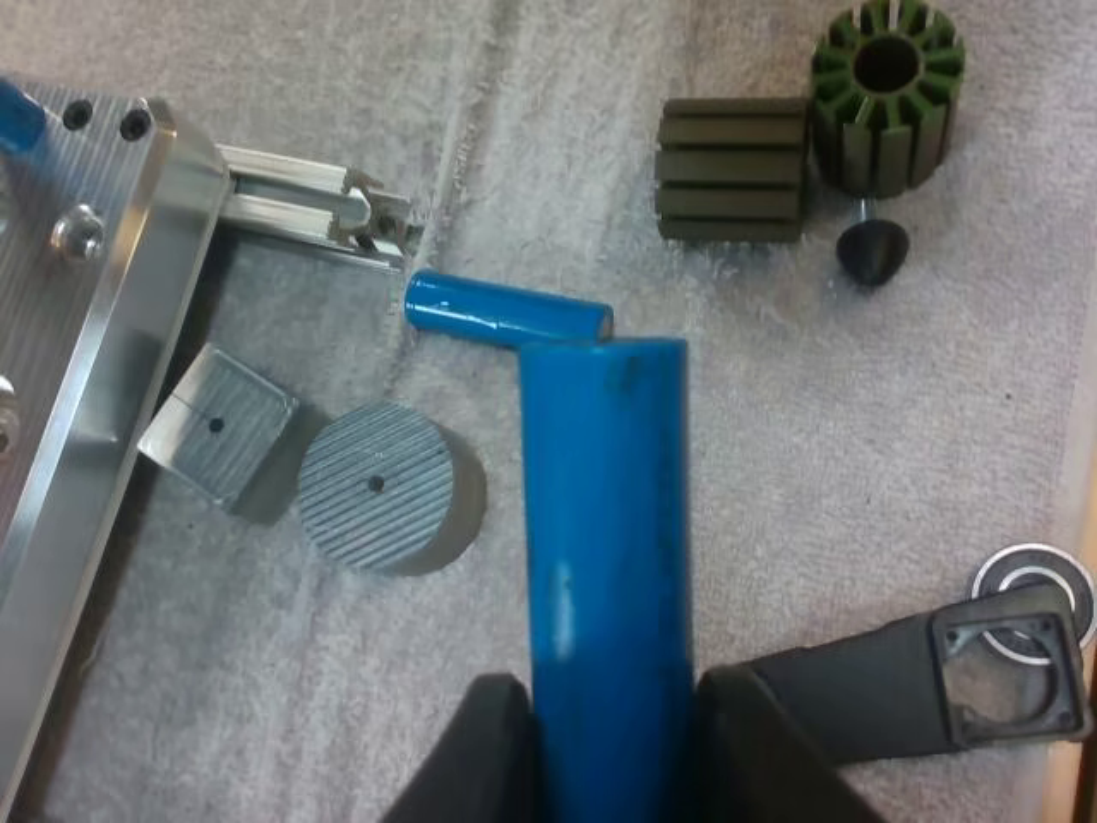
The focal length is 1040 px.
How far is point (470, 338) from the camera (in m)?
0.33
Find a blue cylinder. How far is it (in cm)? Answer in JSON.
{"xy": [604, 407], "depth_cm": 8.8}
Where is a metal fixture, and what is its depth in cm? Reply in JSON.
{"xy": [888, 55], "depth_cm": 28.3}
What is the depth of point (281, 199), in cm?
34.1
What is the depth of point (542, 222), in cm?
33.9
